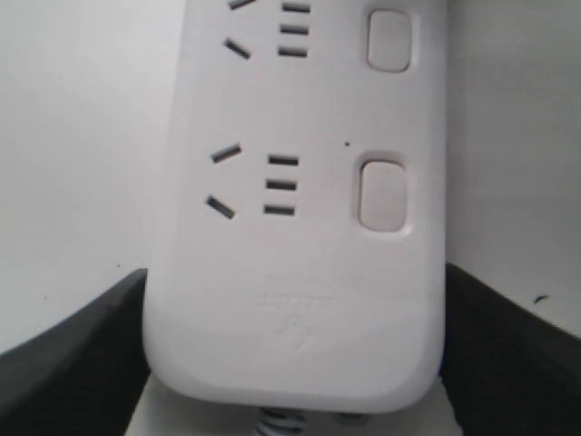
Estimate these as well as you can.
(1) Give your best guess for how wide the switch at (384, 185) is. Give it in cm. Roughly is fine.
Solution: 1 cm
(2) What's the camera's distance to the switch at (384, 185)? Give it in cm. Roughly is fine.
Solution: 11 cm
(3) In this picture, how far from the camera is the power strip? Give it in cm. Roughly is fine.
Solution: 10 cm
